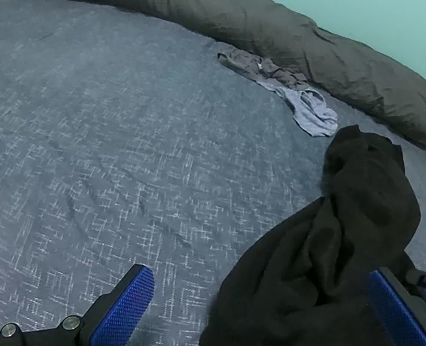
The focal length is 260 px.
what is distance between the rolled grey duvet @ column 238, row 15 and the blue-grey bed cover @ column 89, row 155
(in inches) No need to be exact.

Approx. 26 inches.

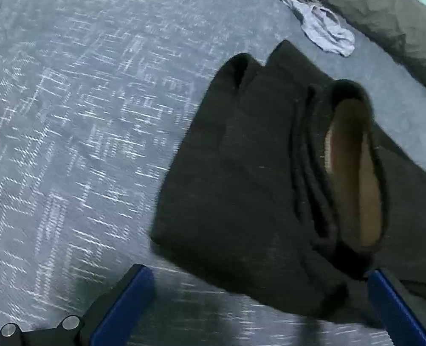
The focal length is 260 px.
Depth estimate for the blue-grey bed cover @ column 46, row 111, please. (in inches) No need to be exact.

Approx. 5 inches.

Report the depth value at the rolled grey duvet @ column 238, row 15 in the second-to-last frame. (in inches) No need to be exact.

Approx. 27 inches.

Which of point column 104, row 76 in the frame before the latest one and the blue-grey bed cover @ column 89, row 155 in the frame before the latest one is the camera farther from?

Point column 104, row 76 in the frame before the latest one.

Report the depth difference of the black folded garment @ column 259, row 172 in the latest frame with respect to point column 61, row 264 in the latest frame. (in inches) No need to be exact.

Approx. 1 inch.

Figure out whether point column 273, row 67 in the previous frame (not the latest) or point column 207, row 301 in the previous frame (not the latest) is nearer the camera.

Point column 207, row 301 in the previous frame (not the latest).

